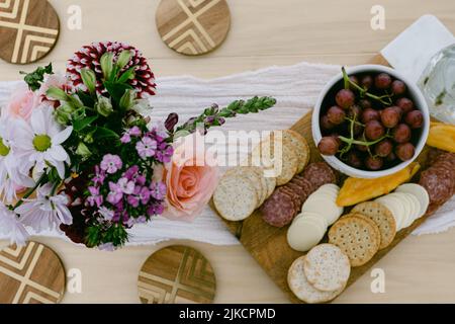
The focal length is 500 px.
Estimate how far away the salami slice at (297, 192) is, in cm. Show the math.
Edge pixels: (286, 185), (308, 185)
True span ≈ 3.6 cm
Span in the image = 308 − 286 = 22 px
Distance from the camera = focal length × true span / span in the image = 500 × 3.6 / 22 = 81.8 cm
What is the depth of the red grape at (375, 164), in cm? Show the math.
Edge pixels: (364, 163), (383, 163)
True span ≈ 2.7 cm
Span in the image = 383 − 364 = 19 px
Distance from the camera = focal length × true span / span in the image = 500 × 2.7 / 19 = 71.1 cm
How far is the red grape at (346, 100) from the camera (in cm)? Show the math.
Edge pixels: (344, 89), (344, 109)
True span ≈ 3.0 cm
Span in the image = 109 − 89 = 20 px
Distance from the camera = focal length × true span / span in the image = 500 × 3.0 / 20 = 75.0 cm
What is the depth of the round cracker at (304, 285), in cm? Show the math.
Edge pixels: (290, 265), (337, 296)
True span ≈ 9.3 cm
Span in the image = √((337 − 290)² + (296 − 265)²) = 56 px
Distance from the camera = focal length × true span / span in the image = 500 × 9.3 / 56 = 83.0 cm
